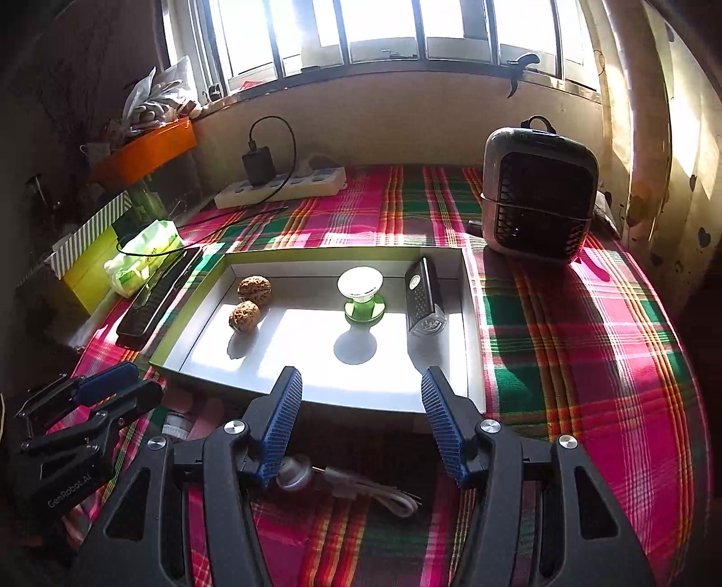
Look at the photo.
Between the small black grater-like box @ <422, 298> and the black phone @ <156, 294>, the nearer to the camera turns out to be the small black grater-like box.
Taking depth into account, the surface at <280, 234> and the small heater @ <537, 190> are 12.1 inches apart.
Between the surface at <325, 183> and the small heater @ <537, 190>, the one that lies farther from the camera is the surface at <325, 183>.
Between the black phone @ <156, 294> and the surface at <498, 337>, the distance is 15.0 inches.
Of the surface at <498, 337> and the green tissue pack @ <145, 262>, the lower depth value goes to the surface at <498, 337>.
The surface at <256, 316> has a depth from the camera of 8.9 inches.
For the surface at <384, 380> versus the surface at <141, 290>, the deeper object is the surface at <141, 290>.
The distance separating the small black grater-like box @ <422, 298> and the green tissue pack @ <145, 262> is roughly 15.5 inches.
